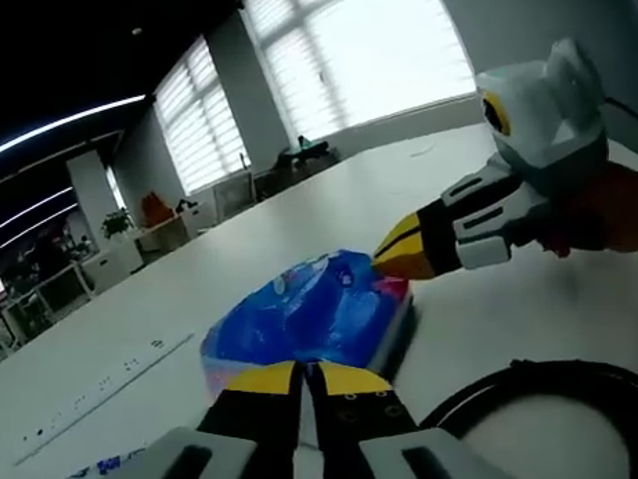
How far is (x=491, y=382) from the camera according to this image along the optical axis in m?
0.111

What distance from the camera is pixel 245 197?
2421 millimetres

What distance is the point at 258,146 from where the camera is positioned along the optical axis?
9.763 feet

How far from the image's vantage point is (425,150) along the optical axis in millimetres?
938

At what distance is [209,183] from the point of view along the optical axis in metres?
3.861

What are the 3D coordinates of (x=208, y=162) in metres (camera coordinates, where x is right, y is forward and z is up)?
(-1.491, 3.678, 1.025)

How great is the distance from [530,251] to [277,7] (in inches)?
114.00

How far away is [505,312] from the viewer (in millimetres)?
168

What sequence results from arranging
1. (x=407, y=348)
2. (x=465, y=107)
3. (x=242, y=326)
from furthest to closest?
(x=465, y=107), (x=407, y=348), (x=242, y=326)

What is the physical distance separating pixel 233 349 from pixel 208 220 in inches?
129.68

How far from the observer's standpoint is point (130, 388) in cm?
22.2

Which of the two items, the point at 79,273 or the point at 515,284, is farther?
the point at 79,273

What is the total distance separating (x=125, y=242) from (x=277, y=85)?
2.330 m

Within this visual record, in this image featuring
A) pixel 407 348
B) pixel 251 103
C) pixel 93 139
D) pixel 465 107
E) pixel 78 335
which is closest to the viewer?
pixel 407 348

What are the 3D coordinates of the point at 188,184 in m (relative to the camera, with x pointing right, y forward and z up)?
(-2.026, 4.222, 0.838)

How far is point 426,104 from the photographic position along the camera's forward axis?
5.950 ft

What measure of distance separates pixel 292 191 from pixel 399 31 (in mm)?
1579

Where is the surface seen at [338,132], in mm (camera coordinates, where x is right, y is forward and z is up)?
(163, 2341, 891)

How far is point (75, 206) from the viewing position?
412.9 cm

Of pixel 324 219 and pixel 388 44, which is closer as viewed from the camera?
pixel 324 219

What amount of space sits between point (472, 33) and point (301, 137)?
1.521m

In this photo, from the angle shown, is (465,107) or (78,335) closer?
(78,335)

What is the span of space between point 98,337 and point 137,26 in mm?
2951
